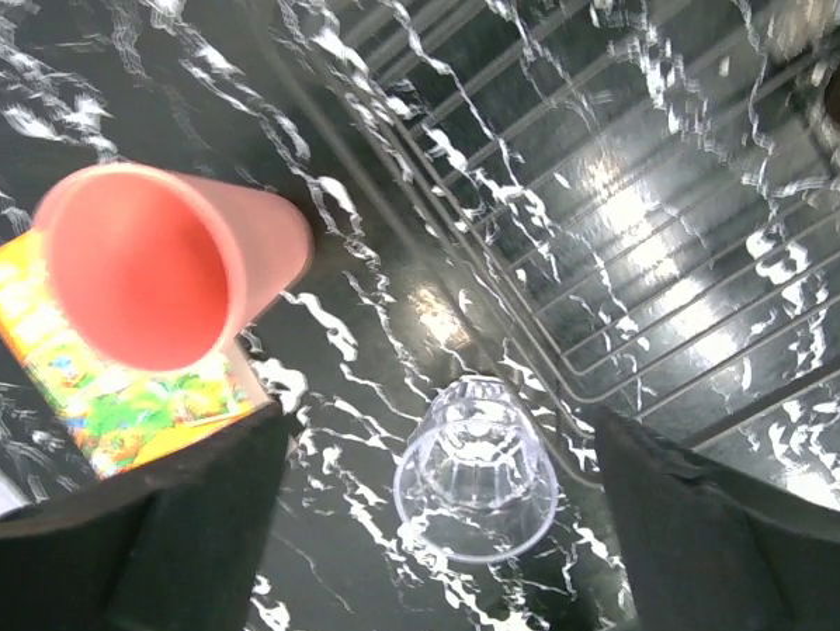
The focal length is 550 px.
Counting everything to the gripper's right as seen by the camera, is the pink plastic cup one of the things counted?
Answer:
No.
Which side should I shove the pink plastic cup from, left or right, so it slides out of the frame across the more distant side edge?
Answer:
Left.
